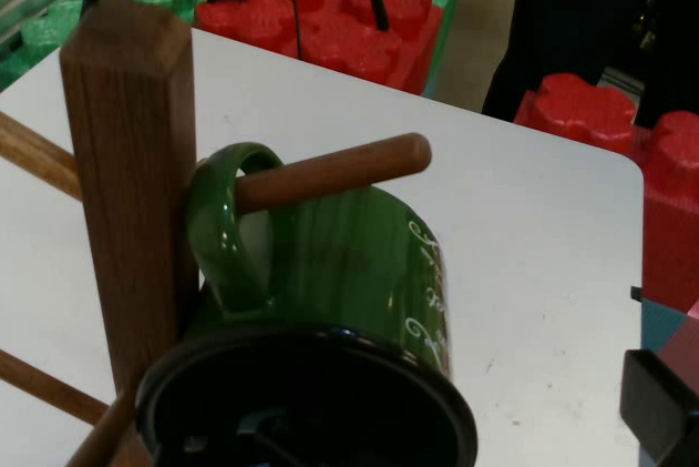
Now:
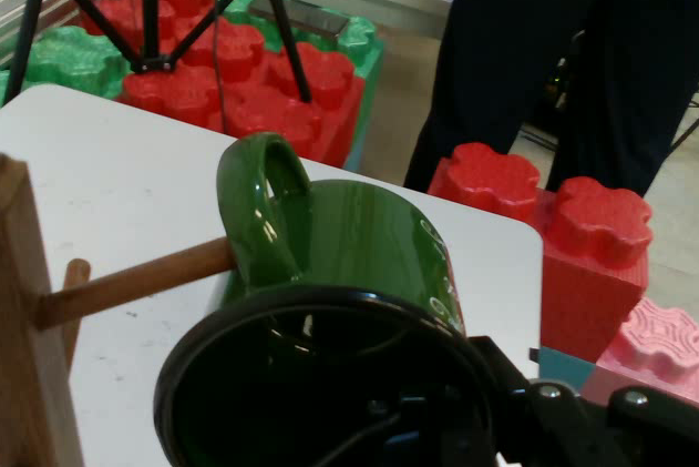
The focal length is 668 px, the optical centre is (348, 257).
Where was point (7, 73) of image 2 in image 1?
[80, 1]
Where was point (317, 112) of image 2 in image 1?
[394, 41]
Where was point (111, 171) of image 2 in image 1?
hidden
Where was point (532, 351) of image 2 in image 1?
[634, 289]
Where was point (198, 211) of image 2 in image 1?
[276, 139]
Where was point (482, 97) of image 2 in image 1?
[570, 27]
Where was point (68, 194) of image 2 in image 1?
hidden
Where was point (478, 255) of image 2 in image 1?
[571, 189]
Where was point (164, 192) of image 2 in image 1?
[240, 119]
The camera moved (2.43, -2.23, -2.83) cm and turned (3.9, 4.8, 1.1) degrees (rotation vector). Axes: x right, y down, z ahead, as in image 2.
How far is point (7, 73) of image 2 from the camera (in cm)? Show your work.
Match in image 1: (80, 1)
Lens distortion: small
Corrected for the turn = (80, 1) rotated by (-3.9, -4.8, -1.1) degrees = (15, 49)
Disparity in y = 49 − 73 = -24 px
Pixels from centre = 49 − 257 = -208 px
Depth = (focal length × move down − pixels from centre × move ahead) ÷ disparity = (668 × (-2.23) − (-208) × (-2.83)) ÷ (-24) = (-1489.64 − 588.64) ÷ (-24) = -2078.28 ÷ (-24) = 86.6 cm
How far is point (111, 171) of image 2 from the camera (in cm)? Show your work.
Match in image 1: hidden, so can't triangulate
Depth by eye ≈ 68.7 cm
